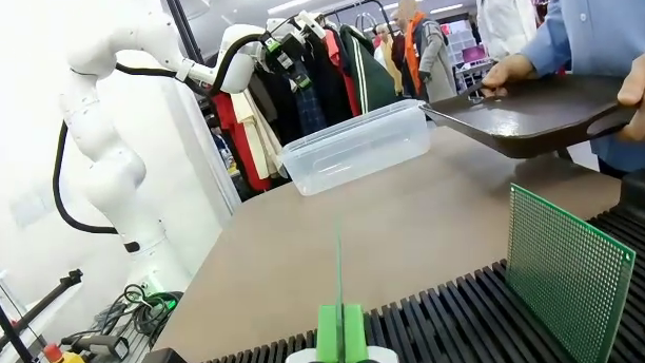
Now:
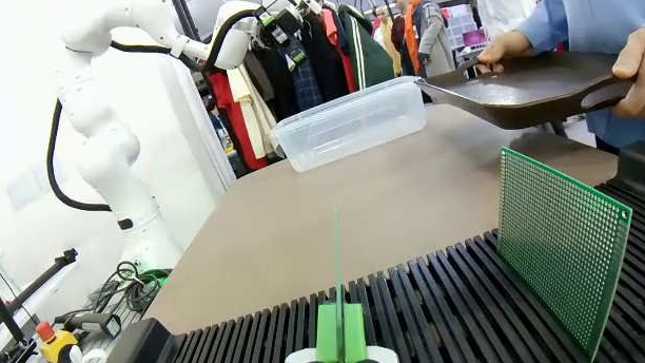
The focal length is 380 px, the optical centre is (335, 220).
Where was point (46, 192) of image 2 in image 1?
[51, 212]
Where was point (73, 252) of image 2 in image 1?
[78, 273]
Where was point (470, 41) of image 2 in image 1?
[470, 57]
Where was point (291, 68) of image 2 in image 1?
[294, 89]
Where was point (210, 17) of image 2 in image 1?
[212, 36]
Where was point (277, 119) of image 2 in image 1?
[281, 141]
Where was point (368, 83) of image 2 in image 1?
[370, 105]
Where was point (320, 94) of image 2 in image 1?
[323, 115]
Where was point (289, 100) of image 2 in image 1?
[292, 121]
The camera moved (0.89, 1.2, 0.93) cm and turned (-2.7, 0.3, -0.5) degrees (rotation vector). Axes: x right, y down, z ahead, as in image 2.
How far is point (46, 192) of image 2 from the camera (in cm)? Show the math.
Same point in image 1: (51, 212)
Lens distortion: too large to triangulate
Depth ≈ 167.1 cm
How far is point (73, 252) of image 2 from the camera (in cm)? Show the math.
Same point in image 1: (78, 273)
Lens distortion: too large to triangulate
Depth ≈ 113.6 cm
